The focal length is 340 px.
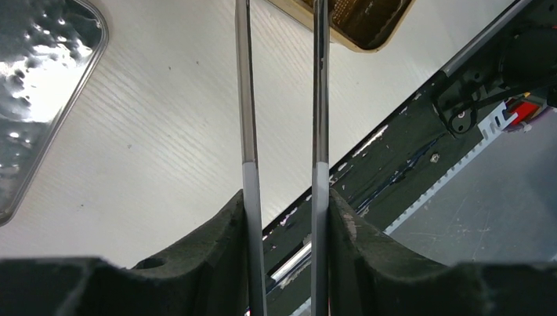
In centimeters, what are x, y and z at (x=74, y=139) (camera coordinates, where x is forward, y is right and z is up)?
(25.6, -15.1, 1.3)

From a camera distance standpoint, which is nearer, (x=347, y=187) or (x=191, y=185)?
(x=191, y=185)

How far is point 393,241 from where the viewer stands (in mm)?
87

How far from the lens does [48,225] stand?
279 millimetres

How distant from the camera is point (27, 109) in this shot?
23.5 centimetres

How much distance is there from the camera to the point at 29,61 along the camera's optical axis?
0.224 m

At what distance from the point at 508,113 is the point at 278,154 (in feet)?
0.928

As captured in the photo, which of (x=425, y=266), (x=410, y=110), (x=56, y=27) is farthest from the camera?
(x=410, y=110)

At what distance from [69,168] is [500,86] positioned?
411 mm

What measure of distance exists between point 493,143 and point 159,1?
15.33 inches

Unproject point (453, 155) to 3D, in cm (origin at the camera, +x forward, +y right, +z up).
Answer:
(38.3, 20.4, 0.3)

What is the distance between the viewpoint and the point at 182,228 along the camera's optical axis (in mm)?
319

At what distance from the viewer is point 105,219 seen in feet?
0.956

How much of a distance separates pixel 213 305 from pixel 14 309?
0.123ft

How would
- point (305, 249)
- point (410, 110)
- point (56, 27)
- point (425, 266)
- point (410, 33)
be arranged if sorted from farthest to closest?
point (305, 249), point (410, 110), point (410, 33), point (56, 27), point (425, 266)

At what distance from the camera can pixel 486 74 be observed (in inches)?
13.21

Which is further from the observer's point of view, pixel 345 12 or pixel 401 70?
pixel 401 70

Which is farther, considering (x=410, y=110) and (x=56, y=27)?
(x=410, y=110)

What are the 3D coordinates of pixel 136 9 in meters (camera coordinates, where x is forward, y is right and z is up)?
(0.231, -0.096, 0.101)

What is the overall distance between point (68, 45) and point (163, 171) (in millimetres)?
114

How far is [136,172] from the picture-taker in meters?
0.281

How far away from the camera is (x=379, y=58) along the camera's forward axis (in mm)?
303

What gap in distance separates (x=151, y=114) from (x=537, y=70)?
0.338 meters
